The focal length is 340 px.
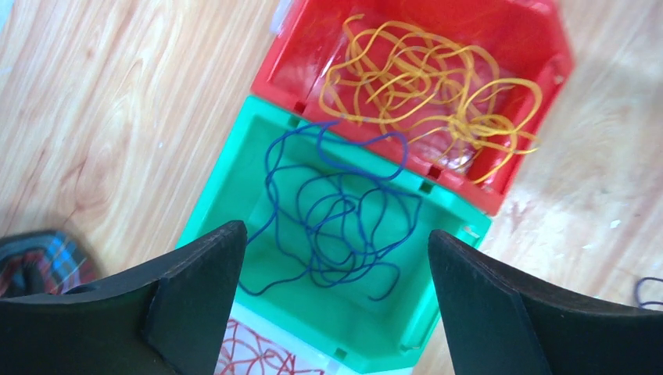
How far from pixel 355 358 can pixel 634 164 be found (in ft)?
0.820

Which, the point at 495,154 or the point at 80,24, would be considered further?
the point at 80,24

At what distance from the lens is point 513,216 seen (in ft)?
0.863

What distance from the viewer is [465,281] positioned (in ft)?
0.346

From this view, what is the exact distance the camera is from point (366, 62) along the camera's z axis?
0.261 meters

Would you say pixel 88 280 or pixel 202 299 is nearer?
pixel 202 299

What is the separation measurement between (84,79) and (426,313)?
1.189 feet

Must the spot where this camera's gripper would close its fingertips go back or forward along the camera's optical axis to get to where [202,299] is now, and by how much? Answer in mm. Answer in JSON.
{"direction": "back", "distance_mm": 43}

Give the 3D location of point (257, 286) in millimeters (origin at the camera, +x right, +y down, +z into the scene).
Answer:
(-52, 62, 221)

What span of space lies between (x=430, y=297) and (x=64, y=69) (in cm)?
38.2

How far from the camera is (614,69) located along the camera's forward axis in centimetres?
25.3

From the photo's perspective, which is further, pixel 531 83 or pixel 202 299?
pixel 531 83

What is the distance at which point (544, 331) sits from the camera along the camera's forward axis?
66 mm

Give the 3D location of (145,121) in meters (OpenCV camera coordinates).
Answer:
(-0.175, -0.063, 0.305)

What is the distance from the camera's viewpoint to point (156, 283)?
80 millimetres

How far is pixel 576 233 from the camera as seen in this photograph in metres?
0.257

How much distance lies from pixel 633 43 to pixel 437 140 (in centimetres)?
16.2

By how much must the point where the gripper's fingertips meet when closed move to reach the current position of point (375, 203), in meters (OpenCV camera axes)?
(0.031, -0.008, 0.123)

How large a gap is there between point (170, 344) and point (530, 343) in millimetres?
85

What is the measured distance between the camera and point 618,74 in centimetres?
25.3

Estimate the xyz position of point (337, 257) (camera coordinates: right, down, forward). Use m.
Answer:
(0.000, 0.054, 0.277)

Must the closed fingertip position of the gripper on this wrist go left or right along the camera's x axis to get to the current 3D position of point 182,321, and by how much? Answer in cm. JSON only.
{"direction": "left", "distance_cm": 4.2}

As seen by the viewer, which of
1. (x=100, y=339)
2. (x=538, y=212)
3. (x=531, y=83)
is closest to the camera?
(x=100, y=339)

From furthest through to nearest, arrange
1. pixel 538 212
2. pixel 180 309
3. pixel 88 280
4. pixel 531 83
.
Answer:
pixel 88 280 > pixel 538 212 > pixel 531 83 > pixel 180 309

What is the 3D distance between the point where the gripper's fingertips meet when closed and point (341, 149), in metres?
0.069

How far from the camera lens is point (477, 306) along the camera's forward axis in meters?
0.096

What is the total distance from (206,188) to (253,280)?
6.8 cm
